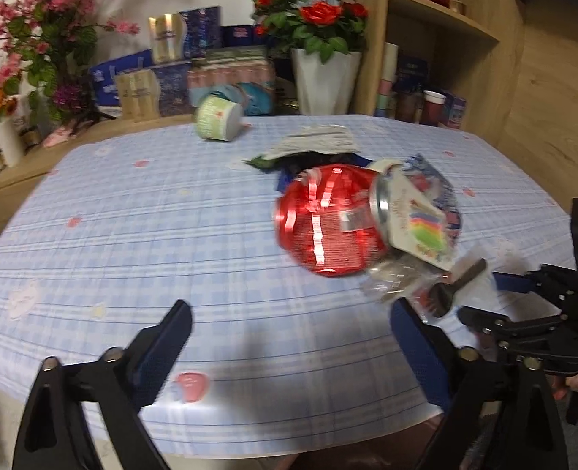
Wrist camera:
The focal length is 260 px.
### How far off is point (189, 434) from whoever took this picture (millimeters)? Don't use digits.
one hundred thirty-four millimetres

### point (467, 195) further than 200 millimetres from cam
yes

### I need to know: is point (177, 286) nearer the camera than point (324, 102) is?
yes

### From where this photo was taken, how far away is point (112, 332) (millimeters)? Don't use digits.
one hundred seventy-six millimetres

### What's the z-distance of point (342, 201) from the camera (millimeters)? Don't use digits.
two hundred eighteen millimetres

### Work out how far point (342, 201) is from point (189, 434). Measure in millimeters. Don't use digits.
two hundred twenty-two millimetres

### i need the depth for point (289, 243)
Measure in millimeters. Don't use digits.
two hundred twenty-five millimetres

